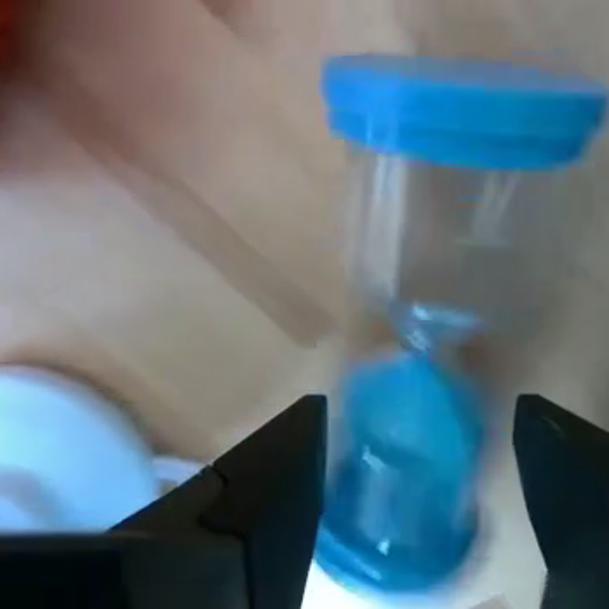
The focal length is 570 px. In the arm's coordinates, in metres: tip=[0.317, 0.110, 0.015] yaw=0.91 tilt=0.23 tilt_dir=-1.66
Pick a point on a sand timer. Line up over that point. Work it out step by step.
Sand timer: at (427, 314)
Where the gripper would land: (431, 408)
Gap right in the image ≈ -0.004 m
Gap up in the image ≈ 0.012 m
Image right, in the arm's axes = (cos(yaw), sin(yaw)) = (cos(0.91), sin(0.91)) = (0.614, 0.790)
Image up, in the arm's axes = (-sin(yaw), cos(yaw)) = (-0.790, 0.614)
Move = gap right × image right + gap up × image up = -0.004 × (0.614, 0.790) + 0.012 × (-0.790, 0.614) = (-0.012, 0.004) m
New position = tip + move = (0.317, 0.110) + (-0.012, 0.004) = (0.305, 0.114) m
Length of the move = √((-0.012)² + 0.004²) = 0.013 m
Lined up before the move (within 0.02 m)? 0.013 < 0.02, so yes
